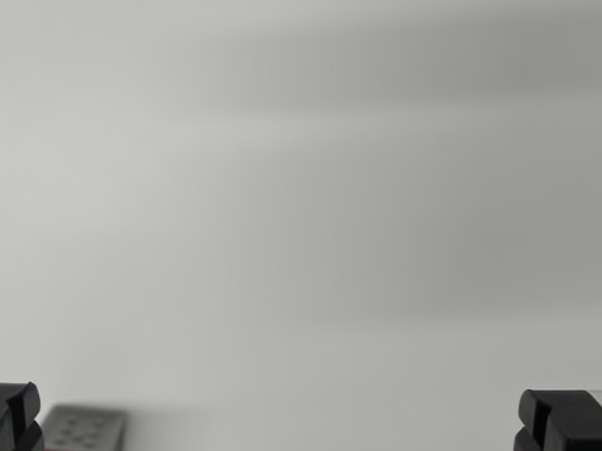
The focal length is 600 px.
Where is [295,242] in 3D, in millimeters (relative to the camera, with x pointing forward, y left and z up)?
(431, 4, -12)

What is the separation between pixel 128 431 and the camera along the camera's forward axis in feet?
1.495

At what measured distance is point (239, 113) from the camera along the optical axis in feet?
1.343

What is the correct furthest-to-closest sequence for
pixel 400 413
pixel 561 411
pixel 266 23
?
pixel 400 413 > pixel 266 23 > pixel 561 411

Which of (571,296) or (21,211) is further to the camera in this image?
(571,296)

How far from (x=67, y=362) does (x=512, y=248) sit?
33.7 centimetres

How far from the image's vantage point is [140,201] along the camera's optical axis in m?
0.419

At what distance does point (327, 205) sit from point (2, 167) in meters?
0.223

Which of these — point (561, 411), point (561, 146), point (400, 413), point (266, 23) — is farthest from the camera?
point (400, 413)

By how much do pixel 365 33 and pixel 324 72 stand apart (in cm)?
3.6

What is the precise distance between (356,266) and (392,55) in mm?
148

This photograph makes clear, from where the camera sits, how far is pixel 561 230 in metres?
0.439

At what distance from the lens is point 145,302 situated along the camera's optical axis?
435 millimetres

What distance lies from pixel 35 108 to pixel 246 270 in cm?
17.9

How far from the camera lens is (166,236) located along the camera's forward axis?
425 mm

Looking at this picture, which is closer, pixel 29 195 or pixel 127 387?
pixel 29 195

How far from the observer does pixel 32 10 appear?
1.274 ft

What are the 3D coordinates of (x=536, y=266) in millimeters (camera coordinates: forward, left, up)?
(444, -172, -30)

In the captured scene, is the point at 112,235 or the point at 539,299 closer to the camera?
the point at 112,235

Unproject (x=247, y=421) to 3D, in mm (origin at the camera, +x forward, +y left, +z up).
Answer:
(459, 41, -152)

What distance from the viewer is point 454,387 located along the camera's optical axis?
46.2cm

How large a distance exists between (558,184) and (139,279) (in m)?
0.306

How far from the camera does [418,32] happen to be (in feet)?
1.327
